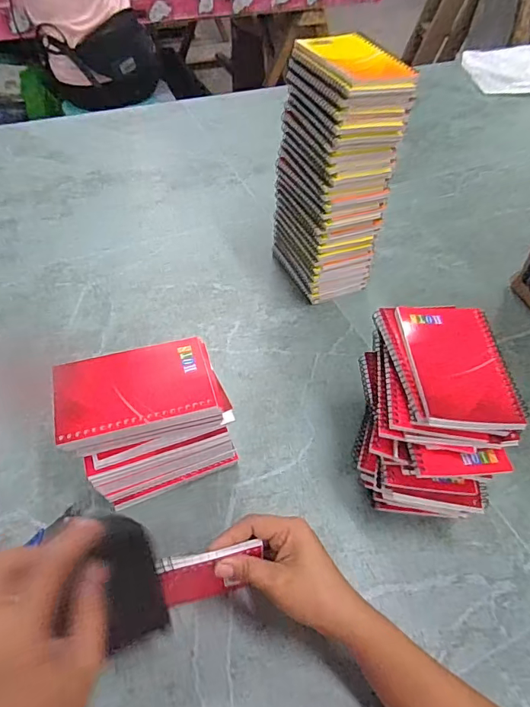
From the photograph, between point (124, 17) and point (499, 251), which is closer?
point (499, 251)

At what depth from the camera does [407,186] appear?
880 mm

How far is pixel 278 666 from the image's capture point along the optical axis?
0.388 meters

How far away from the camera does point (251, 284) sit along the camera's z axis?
680 mm

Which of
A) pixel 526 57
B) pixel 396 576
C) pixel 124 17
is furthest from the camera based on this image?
pixel 124 17

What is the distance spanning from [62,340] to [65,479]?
19.5 centimetres

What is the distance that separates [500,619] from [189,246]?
2.017 feet

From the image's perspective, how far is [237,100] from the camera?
3.641 ft

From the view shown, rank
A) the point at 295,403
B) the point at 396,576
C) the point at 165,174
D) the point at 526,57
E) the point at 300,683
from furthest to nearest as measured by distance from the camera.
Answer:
the point at 526,57, the point at 165,174, the point at 295,403, the point at 396,576, the point at 300,683

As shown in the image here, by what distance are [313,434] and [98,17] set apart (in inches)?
62.80

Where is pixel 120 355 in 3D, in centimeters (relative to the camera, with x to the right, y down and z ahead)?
(-13.2, 0.2, 42.2)

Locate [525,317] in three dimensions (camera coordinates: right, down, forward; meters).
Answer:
(0.372, -0.052, 0.659)

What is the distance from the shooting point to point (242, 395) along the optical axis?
55.6cm

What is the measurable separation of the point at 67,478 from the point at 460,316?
1.415 ft

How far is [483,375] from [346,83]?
0.308 meters

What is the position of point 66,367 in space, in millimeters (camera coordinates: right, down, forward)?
(-174, 12, 404)

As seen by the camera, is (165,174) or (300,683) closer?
(300,683)

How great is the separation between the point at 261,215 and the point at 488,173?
1.654 ft

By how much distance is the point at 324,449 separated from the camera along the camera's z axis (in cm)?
51.3

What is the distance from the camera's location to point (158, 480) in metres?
0.452

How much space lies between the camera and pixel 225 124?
3.365 ft

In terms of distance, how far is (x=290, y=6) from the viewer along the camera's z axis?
6.378 ft

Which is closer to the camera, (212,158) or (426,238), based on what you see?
(426,238)
